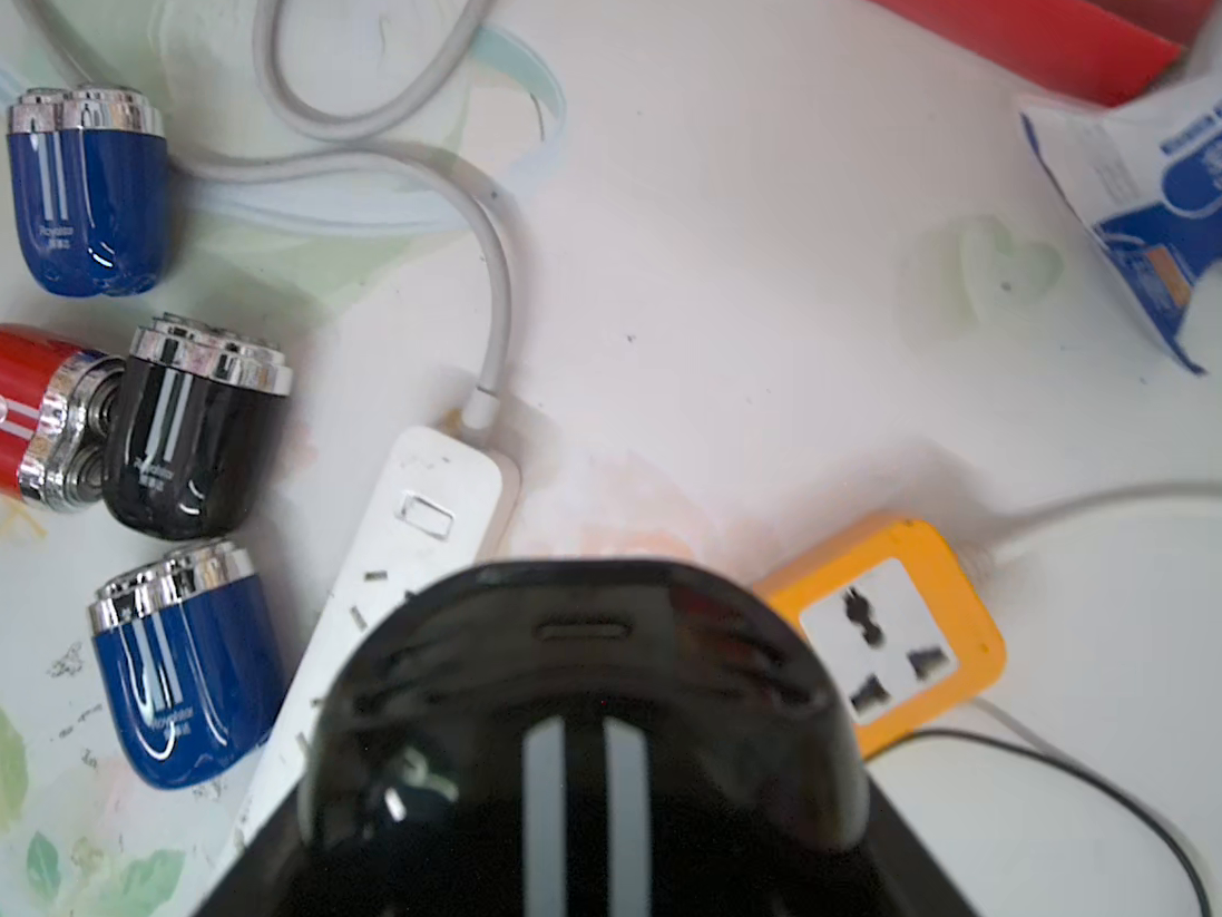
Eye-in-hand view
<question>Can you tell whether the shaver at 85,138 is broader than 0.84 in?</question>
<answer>Yes</answer>
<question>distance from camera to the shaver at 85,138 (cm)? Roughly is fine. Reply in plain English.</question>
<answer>The depth of the shaver at 85,138 is 26 cm.</answer>
